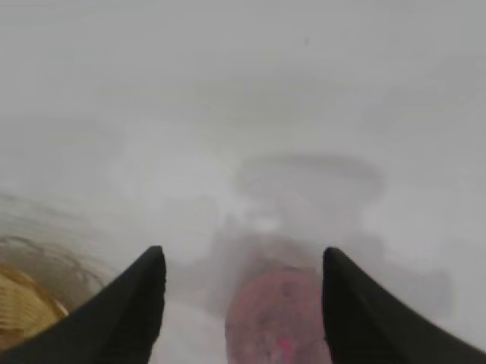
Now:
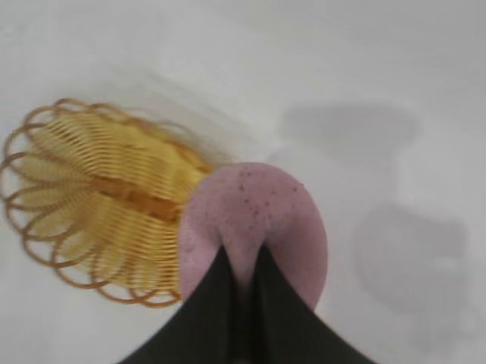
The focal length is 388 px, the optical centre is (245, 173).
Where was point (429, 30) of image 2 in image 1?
[254, 82]
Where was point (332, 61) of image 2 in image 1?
[173, 134]
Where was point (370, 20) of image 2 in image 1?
[198, 87]
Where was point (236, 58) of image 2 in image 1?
[78, 157]
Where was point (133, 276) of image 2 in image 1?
out of view
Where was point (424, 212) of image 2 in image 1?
[306, 261]
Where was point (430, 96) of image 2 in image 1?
[274, 143]
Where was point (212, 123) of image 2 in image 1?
[67, 232]
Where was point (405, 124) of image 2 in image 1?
[261, 176]
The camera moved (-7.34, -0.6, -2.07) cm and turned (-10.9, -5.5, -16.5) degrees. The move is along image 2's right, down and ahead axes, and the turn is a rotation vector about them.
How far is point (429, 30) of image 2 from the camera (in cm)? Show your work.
In image 1: (254, 82)
Lens distortion: small
With the camera's turn undone = (254, 82) rotated by (10.9, 5.5, 16.5) degrees = (332, 12)
Disparity in x = 332 − 429 = -97 px
Pixels from centre = 332 − 245 = 87 px
Depth = (focal length × move right − pixels from centre × move ahead) / disparity = (388 × (-7.34) − 87 × (-2.07)) / (-97) = (-2847.92 − (-180.09)) / (-97) = -2667.83 / (-97) = 27.5 cm
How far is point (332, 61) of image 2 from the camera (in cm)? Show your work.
In image 1: (173, 134)
Lens distortion: small
With the camera's turn undone = (173, 134) rotated by (10.9, 5.5, 16.5) degrees = (234, 45)
Disparity in x = 234 − 332 = -98 px
Pixels from centre = 234 − 245 = -11 px
Depth = (focal length × move right − pixels from centre × move ahead) / disparity = (388 × (-7.34) − (-11) × (-2.07)) / (-98) = (-2847.92 − 22.77) / (-98) = -2870.69 / (-98) = 29.3 cm
